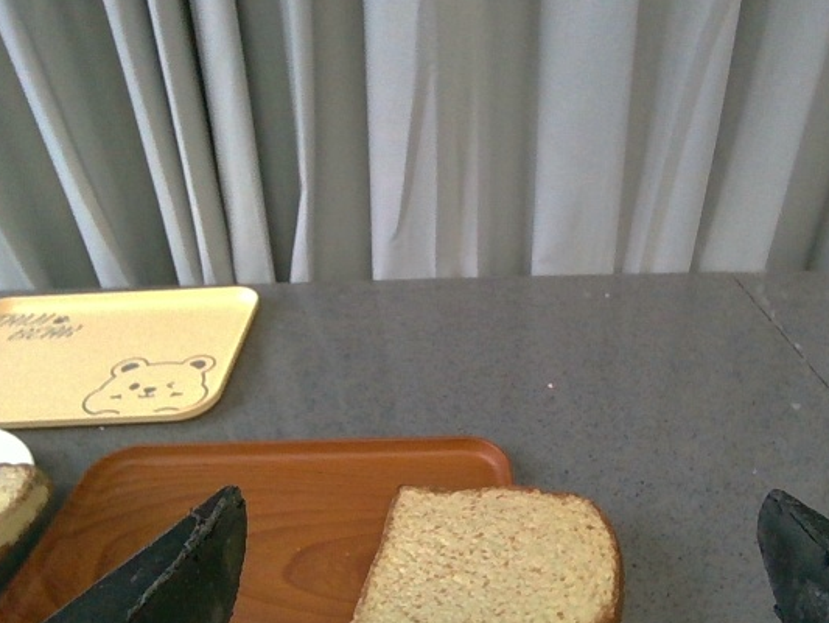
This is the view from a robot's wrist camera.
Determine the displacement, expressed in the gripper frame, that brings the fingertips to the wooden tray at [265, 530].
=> 13.2 centimetres to the left, 22.9 centimetres down and 22.4 centimetres forward.
